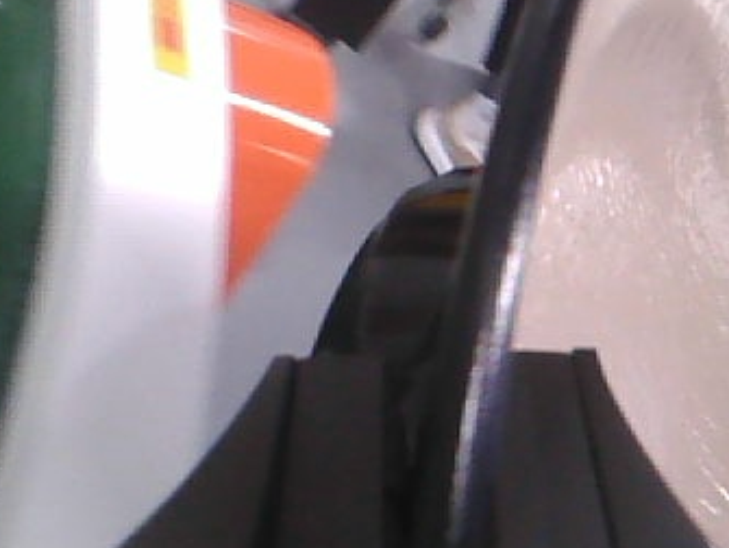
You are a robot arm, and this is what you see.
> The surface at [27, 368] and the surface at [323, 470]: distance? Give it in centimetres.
36.3
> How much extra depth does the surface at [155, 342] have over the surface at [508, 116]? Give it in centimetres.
36.5
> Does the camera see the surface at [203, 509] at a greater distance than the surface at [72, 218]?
no
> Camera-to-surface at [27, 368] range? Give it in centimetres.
43.1
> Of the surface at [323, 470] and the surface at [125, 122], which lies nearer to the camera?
surface at [323, 470]
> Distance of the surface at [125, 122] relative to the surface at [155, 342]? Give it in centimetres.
10.6
